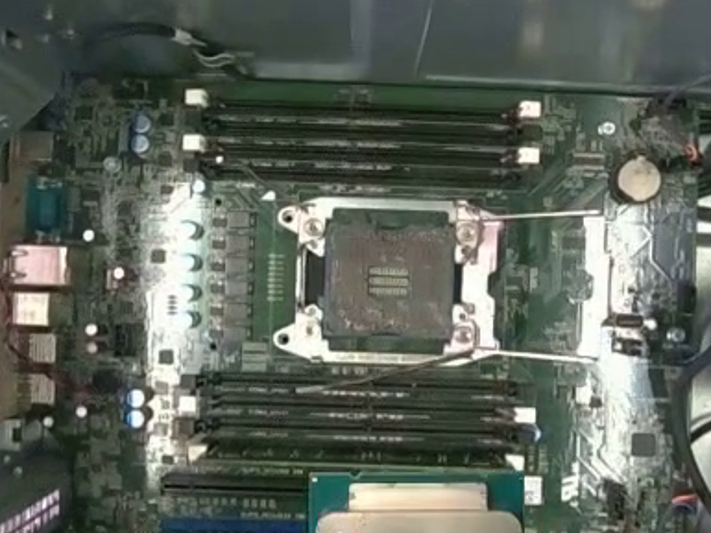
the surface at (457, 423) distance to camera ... 333 mm.
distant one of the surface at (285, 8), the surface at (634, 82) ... The surface at (634, 82).
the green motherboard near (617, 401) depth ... 335 mm.
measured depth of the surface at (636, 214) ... 340 mm.
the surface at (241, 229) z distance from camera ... 340 mm.
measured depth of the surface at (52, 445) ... 334 mm.
